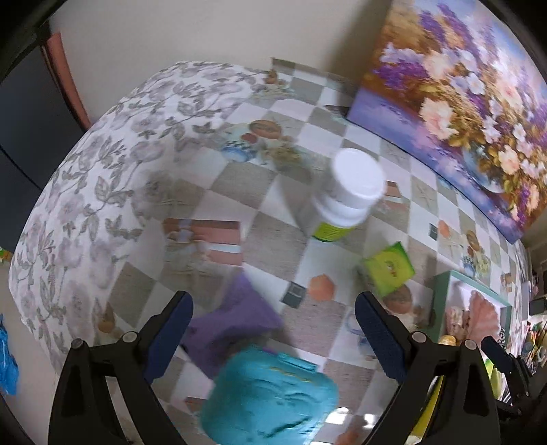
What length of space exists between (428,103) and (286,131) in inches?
10.27

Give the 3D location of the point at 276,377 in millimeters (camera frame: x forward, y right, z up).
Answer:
(107, 3, -86)

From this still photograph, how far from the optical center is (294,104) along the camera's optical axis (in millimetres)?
326

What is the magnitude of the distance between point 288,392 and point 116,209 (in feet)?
0.92

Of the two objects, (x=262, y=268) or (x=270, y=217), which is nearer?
(x=262, y=268)

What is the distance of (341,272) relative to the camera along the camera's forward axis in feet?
0.74

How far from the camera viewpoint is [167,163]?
25.4 cm

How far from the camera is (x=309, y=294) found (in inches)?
8.38

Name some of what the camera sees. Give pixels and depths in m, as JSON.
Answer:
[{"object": "teal soft block", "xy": [269, 393], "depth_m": 0.101}, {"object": "purple cloth", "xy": [232, 318], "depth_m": 0.163}]

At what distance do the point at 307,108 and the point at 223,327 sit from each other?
14.33 inches

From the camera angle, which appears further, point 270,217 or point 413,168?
point 413,168

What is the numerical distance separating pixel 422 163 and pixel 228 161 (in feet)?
1.16

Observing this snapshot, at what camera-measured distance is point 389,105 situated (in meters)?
0.27

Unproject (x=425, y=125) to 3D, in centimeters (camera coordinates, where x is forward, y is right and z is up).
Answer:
(25.9, 27.2, 19.5)

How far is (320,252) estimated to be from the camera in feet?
0.76

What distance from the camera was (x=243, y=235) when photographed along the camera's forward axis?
0.23 metres

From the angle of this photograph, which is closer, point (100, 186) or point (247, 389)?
point (247, 389)

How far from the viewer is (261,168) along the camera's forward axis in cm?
26.3
